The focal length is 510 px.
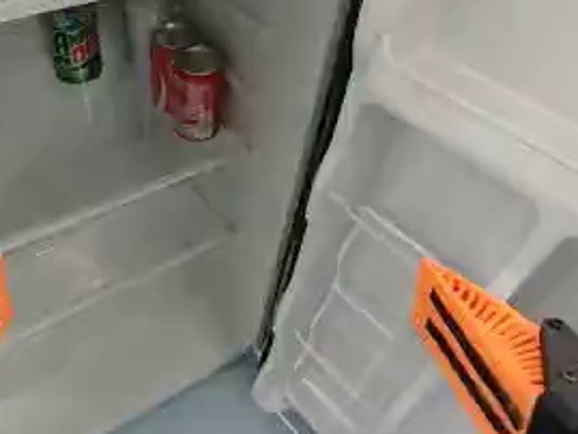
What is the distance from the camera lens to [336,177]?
0.43 metres

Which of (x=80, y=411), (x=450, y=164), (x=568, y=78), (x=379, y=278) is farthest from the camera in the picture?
(x=80, y=411)

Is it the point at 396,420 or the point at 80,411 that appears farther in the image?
the point at 80,411

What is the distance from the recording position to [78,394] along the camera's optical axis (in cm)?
75.5

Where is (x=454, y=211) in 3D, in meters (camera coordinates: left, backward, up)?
(-0.125, -0.417, 0.005)

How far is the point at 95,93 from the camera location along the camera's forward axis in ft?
2.31

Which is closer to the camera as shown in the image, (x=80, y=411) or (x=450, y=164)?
(x=450, y=164)

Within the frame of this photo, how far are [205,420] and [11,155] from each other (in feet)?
1.59

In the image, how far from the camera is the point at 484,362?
0.15 metres

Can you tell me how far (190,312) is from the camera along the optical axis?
88.0 cm

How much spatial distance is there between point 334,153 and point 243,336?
0.52m

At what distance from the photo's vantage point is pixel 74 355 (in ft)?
2.59

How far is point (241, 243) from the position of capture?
2.448 feet

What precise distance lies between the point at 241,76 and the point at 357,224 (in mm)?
228

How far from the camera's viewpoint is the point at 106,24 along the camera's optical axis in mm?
648

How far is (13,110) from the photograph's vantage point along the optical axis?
0.65 metres

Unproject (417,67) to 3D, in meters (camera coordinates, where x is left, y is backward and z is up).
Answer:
(-0.086, -0.354, 0.101)

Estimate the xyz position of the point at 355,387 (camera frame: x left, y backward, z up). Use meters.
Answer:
(-0.068, -0.585, -0.181)

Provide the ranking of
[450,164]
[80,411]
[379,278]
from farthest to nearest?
[80,411] > [379,278] > [450,164]

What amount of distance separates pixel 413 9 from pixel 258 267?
47.0cm

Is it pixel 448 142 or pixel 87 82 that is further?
pixel 87 82

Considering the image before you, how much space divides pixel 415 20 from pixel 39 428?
708 millimetres

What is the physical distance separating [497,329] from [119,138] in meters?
0.73
